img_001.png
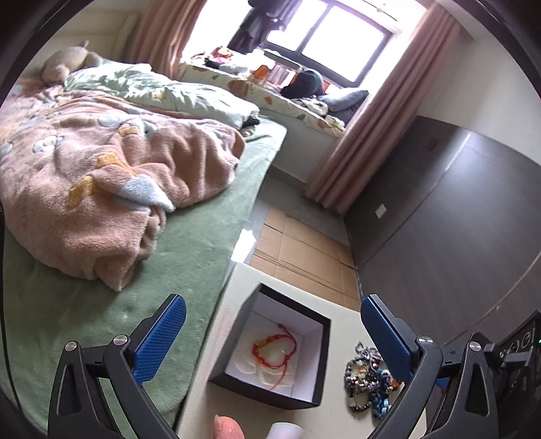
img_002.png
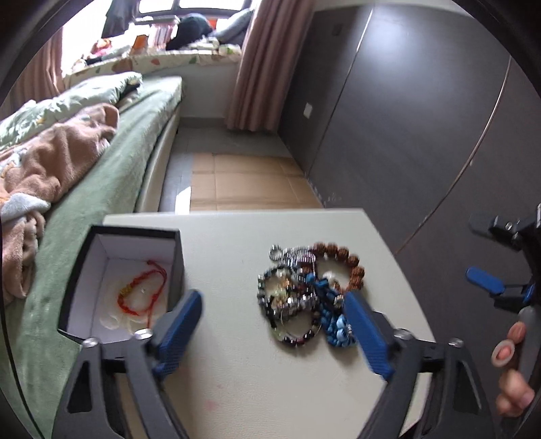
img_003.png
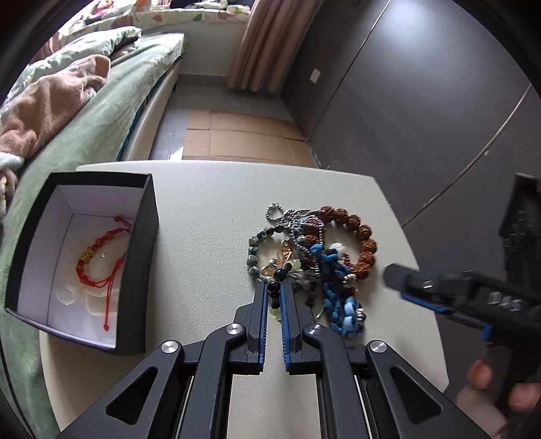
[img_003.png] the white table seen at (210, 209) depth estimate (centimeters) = 19
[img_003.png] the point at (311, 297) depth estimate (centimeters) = 18
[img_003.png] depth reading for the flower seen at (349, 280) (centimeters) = 18
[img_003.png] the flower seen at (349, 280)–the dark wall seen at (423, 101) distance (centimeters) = 70
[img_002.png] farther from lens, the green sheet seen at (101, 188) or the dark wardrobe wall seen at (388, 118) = dark wardrobe wall
